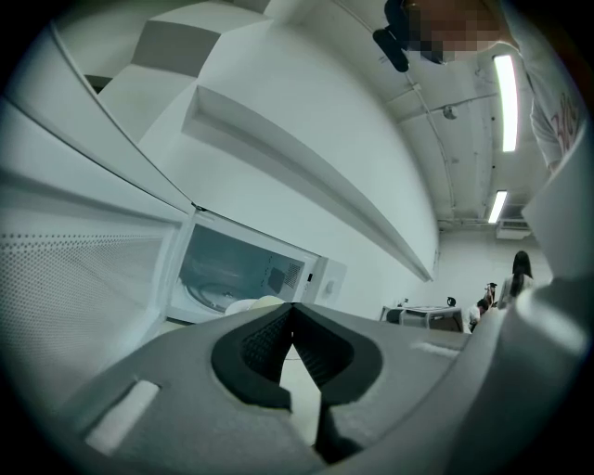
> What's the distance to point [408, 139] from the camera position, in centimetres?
About 149 centimetres.
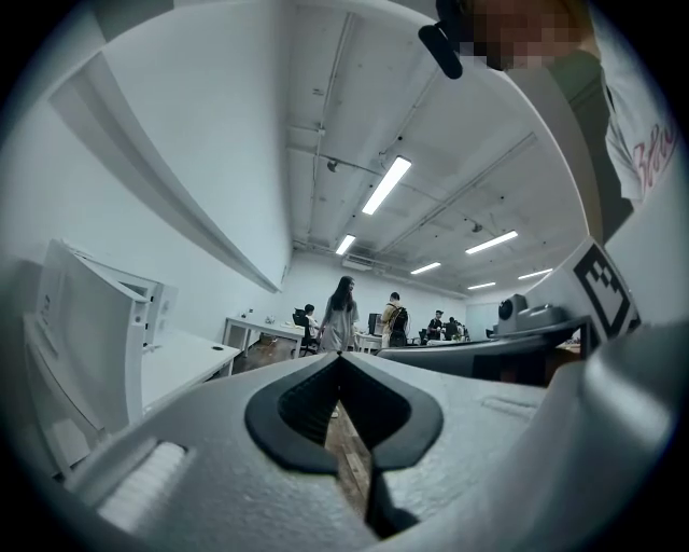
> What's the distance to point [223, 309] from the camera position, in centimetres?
About 164 centimetres.
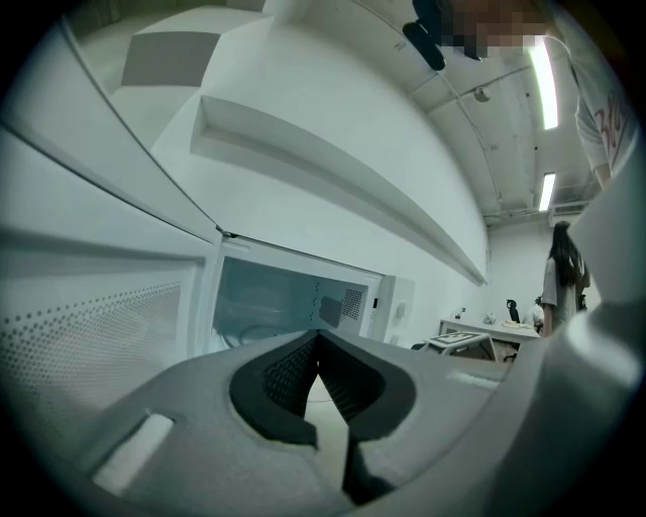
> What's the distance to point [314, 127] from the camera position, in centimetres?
About 48 centimetres.
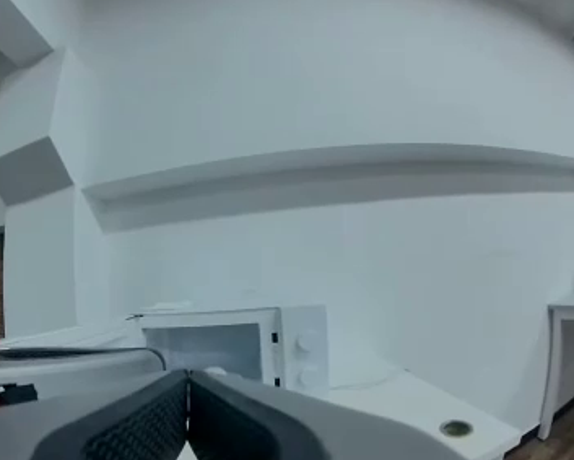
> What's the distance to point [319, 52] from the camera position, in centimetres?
About 96 centimetres.
